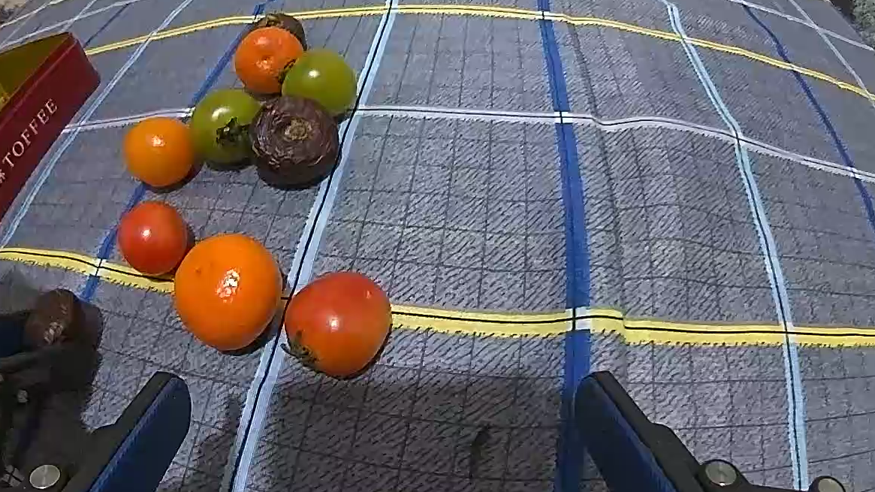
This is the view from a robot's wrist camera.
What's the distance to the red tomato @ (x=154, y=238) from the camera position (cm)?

16.8 cm.

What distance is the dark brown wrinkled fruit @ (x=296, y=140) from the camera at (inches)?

7.4 in.

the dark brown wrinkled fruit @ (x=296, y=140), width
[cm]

3.7 cm.

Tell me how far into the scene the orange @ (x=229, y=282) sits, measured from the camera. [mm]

141 mm.

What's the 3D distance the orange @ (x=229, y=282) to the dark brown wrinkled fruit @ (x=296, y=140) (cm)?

7.5 cm.

